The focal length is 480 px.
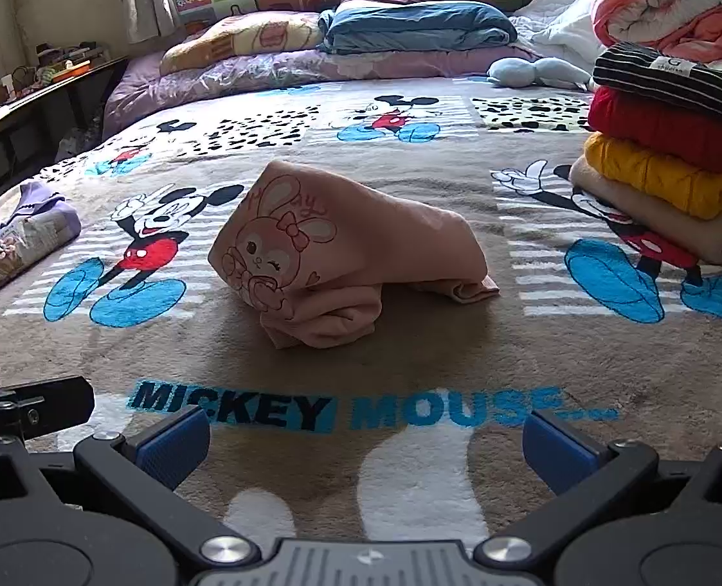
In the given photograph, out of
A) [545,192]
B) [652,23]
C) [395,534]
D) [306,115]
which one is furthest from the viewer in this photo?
[306,115]

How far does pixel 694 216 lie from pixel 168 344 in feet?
1.79

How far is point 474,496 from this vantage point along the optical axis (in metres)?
0.26

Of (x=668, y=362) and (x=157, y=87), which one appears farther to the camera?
(x=157, y=87)

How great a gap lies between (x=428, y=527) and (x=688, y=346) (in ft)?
0.84

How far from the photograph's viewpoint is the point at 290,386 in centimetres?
35.4

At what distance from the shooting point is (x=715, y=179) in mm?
391

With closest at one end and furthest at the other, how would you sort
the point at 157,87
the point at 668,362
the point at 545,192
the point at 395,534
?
the point at 395,534 → the point at 668,362 → the point at 545,192 → the point at 157,87

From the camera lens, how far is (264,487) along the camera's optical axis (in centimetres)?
28.6

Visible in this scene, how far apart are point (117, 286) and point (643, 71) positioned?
24.86 inches

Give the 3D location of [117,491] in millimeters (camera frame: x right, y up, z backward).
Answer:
(-42, -34, -69)

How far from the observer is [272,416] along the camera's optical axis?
0.33 metres

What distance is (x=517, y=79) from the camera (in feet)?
3.50

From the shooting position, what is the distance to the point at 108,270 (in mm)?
537

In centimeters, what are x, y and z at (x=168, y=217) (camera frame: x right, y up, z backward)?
(-27.5, 10.8, -64.1)

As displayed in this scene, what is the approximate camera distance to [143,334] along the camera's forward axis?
16.57 inches

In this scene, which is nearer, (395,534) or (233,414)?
(395,534)

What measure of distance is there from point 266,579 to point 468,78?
134.1 cm

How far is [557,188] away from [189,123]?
3.161 feet

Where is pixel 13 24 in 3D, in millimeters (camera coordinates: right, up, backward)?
(-1736, 1346, -1629)

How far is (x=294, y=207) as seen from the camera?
0.35 m

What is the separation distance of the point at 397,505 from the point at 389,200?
222 millimetres

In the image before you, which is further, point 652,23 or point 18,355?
point 652,23
